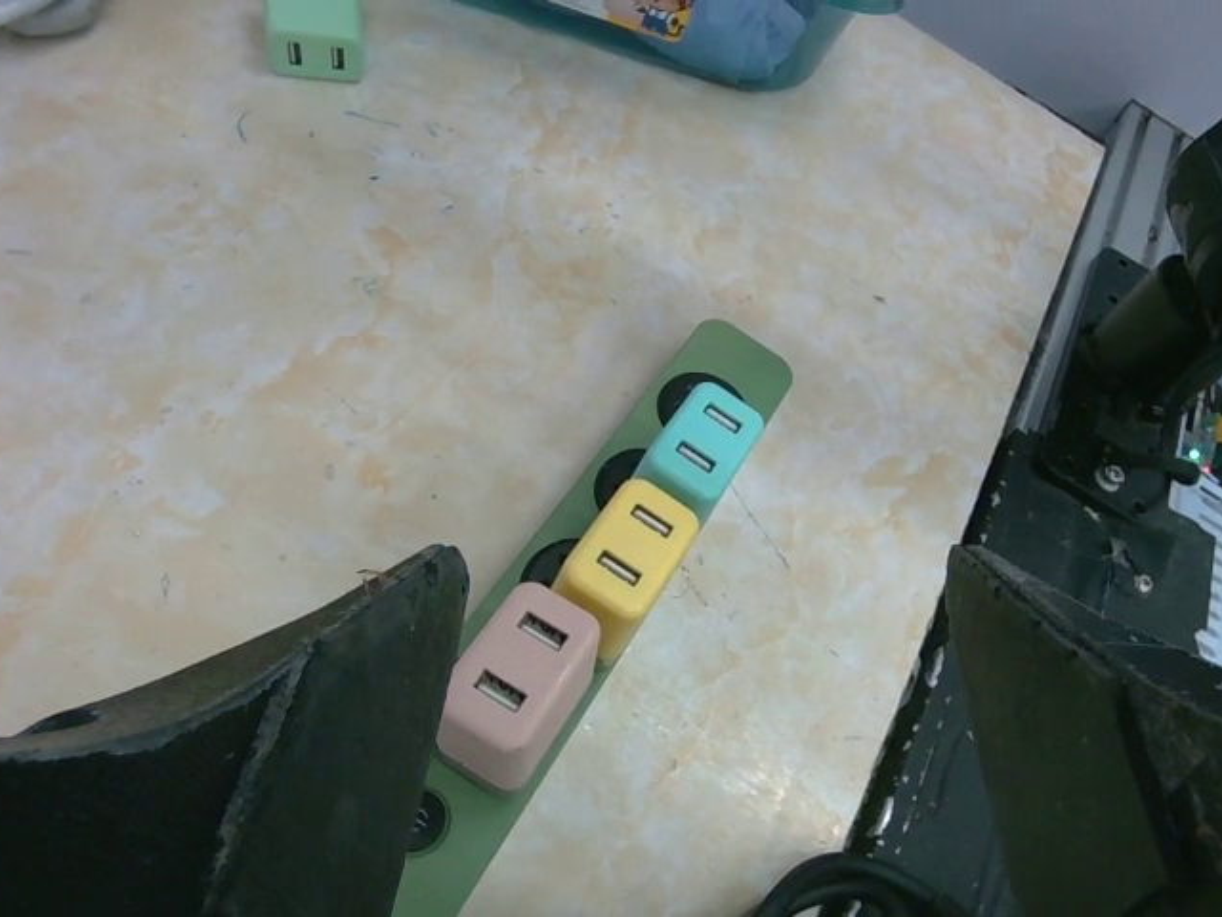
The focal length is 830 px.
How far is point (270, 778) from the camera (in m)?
0.083
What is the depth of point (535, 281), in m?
0.363
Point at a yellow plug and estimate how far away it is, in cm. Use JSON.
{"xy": [636, 543], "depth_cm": 22.7}
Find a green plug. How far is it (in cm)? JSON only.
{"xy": [321, 48], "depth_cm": 37.1}
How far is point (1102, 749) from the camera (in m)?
0.091
